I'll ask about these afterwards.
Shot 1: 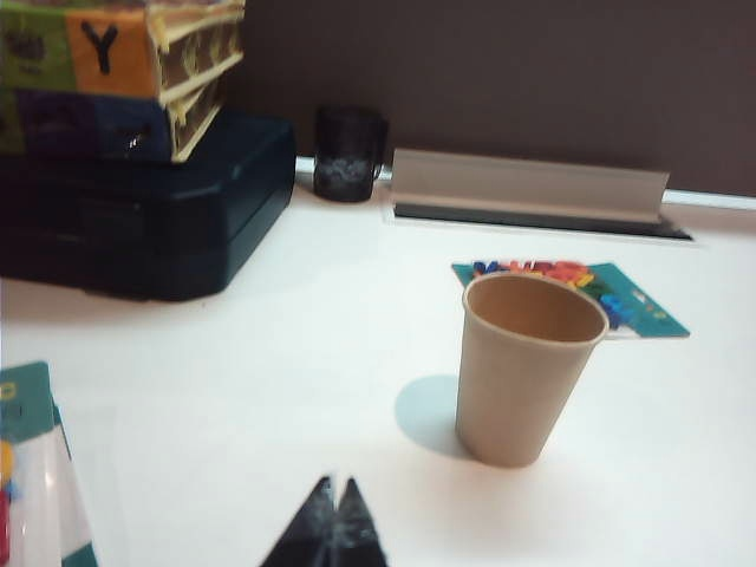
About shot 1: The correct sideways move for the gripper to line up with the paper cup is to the right.
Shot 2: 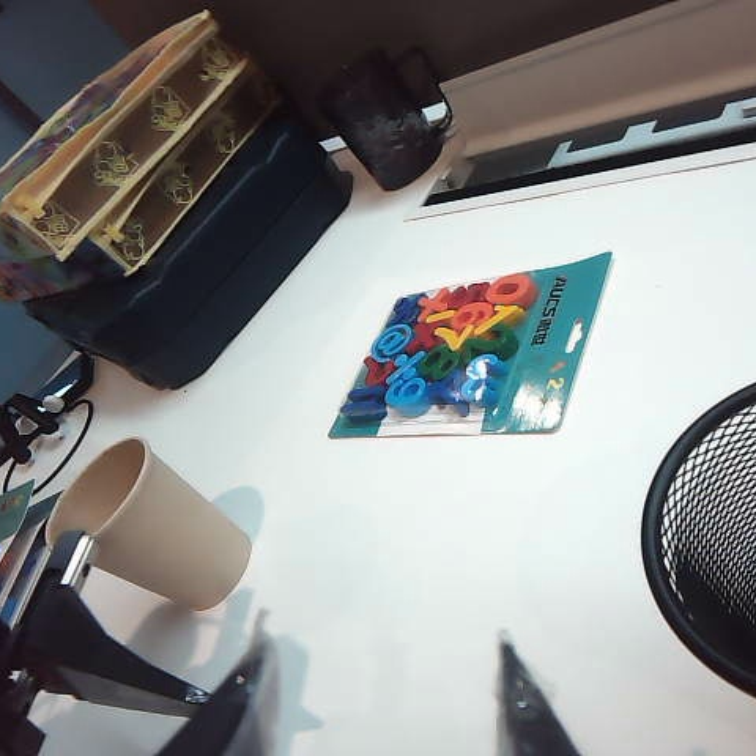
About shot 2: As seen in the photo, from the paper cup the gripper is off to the right.
